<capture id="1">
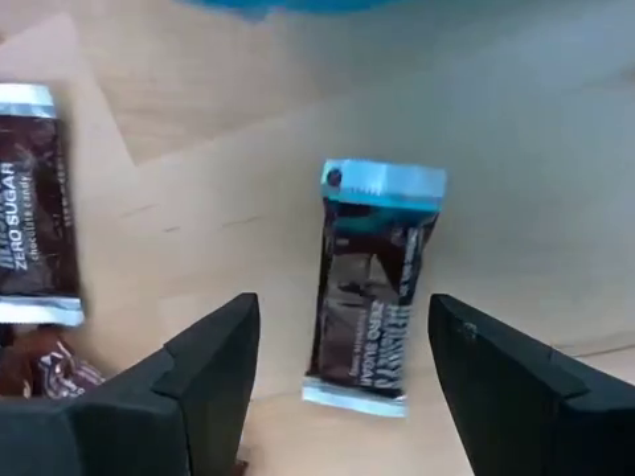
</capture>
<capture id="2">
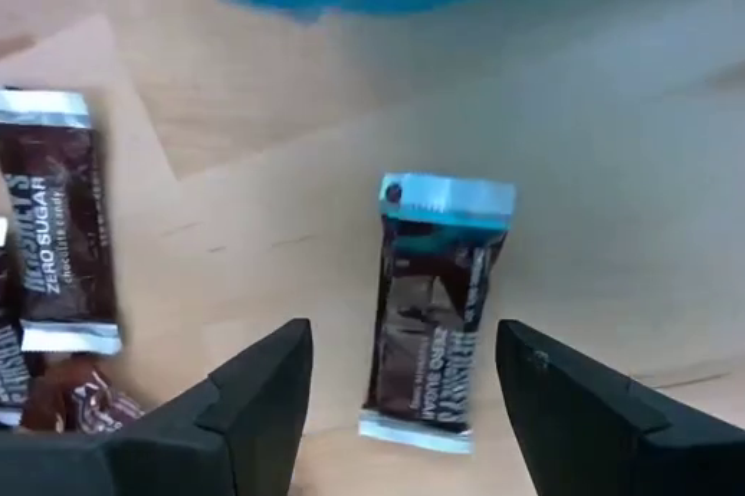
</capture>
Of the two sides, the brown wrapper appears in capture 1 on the left.
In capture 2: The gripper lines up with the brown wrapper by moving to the left.
